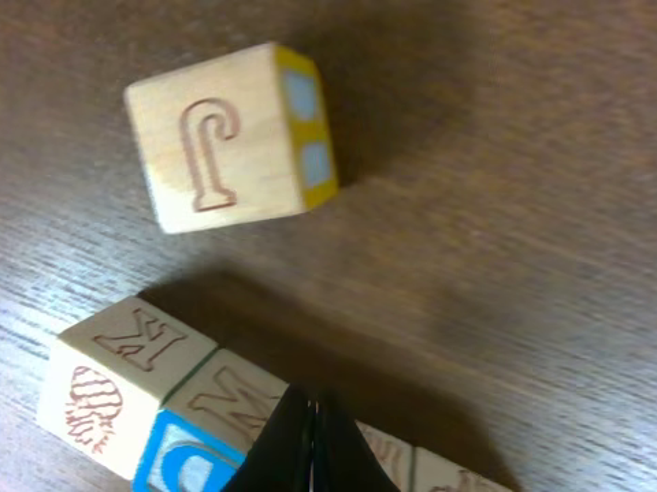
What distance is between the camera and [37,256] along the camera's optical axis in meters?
0.136

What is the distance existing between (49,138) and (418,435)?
13.3 cm

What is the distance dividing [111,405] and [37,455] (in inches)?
3.49

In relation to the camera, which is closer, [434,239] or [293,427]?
[293,427]

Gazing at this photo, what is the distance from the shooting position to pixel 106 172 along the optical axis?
122 mm

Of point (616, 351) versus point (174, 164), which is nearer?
point (174, 164)

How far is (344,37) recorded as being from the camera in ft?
0.326

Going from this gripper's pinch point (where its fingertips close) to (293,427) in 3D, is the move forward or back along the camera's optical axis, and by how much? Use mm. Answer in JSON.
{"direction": "back", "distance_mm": 22}

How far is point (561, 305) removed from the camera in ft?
0.339

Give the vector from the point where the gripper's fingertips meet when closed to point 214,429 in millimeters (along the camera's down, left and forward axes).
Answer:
(8, 22, 6)

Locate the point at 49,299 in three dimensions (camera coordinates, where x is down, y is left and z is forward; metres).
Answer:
(0.017, 0.090, 0.139)

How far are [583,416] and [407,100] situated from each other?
8.6 cm

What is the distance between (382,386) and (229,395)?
40 millimetres

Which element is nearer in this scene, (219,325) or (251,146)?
(251,146)

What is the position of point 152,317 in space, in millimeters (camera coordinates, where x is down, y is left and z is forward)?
(20, 50, 124)

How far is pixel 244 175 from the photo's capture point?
0.264 ft

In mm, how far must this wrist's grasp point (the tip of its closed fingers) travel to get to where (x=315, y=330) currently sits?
27

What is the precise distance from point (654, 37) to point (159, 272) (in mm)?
128

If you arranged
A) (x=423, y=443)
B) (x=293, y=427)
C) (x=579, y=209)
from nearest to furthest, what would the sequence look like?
(x=293, y=427) < (x=579, y=209) < (x=423, y=443)

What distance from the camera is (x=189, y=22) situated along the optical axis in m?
0.106

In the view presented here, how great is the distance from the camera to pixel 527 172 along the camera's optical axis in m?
0.098

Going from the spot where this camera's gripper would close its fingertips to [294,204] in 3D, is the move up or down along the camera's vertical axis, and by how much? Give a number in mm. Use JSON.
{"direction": "up", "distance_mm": 42}

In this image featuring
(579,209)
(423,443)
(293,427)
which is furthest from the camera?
(423,443)

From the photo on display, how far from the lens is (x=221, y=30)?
0.345 feet

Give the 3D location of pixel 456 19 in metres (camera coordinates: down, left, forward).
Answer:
(-0.048, -0.027, 0.094)

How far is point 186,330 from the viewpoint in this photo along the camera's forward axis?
0.126 m

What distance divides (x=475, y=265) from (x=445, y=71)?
0.145 ft
